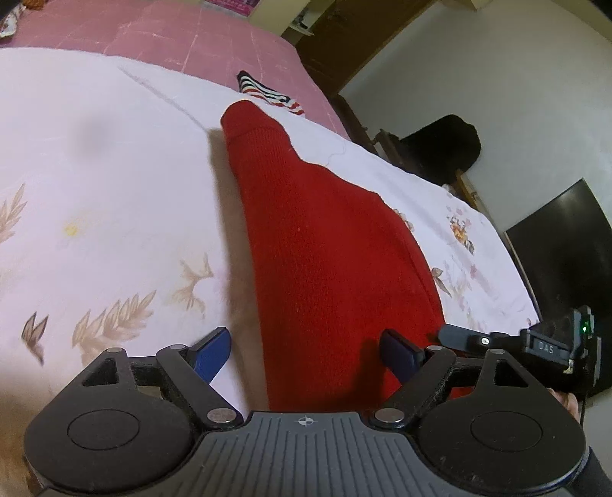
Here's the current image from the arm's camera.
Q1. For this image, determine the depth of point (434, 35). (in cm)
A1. about 210 centimeters

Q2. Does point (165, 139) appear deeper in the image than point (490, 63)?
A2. no

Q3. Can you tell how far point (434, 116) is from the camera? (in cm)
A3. about 224 centimeters

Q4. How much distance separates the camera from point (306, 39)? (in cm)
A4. about 231 centimeters

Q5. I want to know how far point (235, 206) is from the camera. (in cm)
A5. about 21 centimeters

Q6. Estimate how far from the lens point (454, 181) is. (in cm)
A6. about 194 centimeters

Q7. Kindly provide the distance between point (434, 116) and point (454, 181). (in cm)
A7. about 81 centimeters

